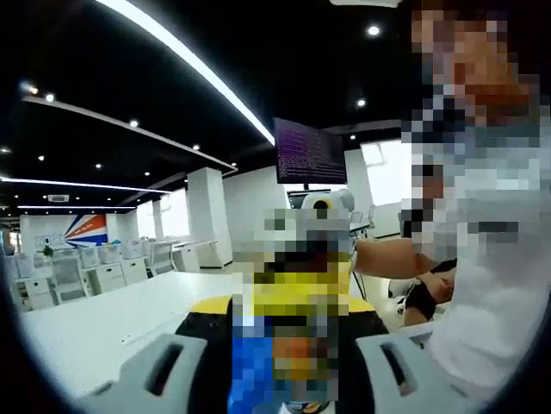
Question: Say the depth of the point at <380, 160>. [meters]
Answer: About 4.277 m.

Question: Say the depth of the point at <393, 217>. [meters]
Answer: About 4.158 m.

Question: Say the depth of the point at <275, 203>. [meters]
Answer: About 5.047 m.

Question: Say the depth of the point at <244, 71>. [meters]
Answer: About 1.878 m.

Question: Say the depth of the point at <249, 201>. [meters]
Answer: About 5.223 m.

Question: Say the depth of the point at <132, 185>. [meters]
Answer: About 4.321 m.

